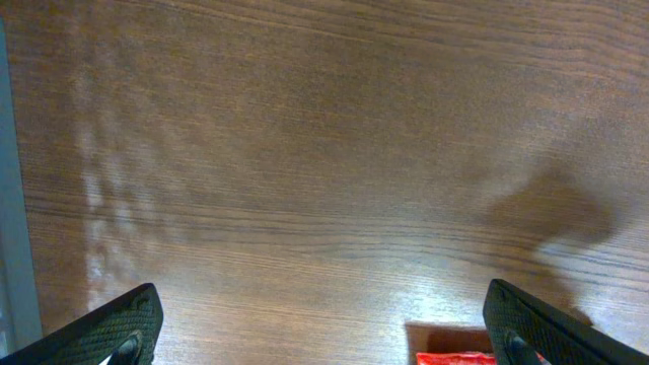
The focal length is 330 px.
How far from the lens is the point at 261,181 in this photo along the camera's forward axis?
0.844ft

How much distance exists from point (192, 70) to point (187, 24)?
1.18 inches

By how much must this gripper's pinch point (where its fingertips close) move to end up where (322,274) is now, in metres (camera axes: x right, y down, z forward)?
(-0.001, 0.044, 0.186)

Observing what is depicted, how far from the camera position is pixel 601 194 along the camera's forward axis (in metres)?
0.27

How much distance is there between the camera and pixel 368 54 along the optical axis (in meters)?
0.23

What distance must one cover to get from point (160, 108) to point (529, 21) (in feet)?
0.89

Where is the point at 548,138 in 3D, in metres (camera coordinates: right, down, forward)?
(0.171, -0.034, 0.251)

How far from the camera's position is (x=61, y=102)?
0.780 ft

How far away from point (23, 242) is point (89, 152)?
0.09m

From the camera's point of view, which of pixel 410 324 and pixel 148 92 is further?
pixel 410 324

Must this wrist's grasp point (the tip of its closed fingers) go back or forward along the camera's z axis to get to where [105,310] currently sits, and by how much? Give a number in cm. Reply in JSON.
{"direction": "back", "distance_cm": 2.1}

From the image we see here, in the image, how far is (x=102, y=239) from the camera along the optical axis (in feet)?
0.88

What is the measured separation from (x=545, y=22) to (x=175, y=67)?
0.26 metres

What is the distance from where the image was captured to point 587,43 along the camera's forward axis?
0.23 meters

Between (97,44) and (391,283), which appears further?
(391,283)

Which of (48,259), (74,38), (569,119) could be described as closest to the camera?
(74,38)

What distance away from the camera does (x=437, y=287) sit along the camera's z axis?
0.29 meters

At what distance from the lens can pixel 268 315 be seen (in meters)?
0.29

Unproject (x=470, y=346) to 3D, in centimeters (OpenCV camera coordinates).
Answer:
(13.5, 15.3, 30.6)

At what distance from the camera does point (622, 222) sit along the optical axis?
0.27 metres

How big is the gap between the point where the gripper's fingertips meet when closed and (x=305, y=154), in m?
0.17

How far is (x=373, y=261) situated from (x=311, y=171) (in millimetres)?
94

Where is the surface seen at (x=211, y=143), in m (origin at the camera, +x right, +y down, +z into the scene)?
(-0.086, -0.030, 0.248)

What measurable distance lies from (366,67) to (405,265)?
164mm

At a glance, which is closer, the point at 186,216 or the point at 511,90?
the point at 511,90

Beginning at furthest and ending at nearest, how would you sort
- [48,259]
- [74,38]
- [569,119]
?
[48,259] → [569,119] → [74,38]

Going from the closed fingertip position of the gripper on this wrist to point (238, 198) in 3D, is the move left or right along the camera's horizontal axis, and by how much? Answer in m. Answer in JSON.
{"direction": "left", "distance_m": 0.068}
